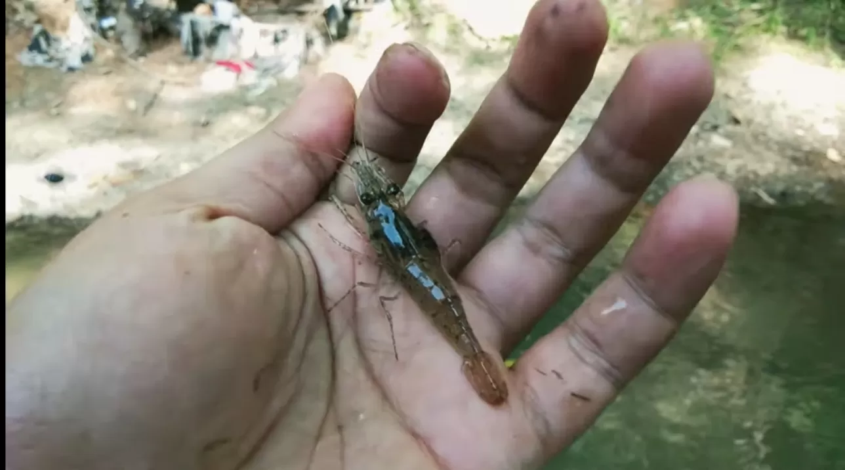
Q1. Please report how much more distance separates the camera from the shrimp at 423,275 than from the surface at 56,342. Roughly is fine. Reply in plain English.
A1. Relative to the surface at 56,342, the shrimp at 423,275 is further back by 0.05 metres.

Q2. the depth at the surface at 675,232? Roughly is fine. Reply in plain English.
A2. The camera sees the surface at 675,232 at a depth of 0.20 metres.

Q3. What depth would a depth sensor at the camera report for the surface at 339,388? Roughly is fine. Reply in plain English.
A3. The surface at 339,388 appears at a camera distance of 0.20 metres.

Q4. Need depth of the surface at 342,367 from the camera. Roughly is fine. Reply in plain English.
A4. The surface at 342,367 has a depth from the camera of 0.20 metres.

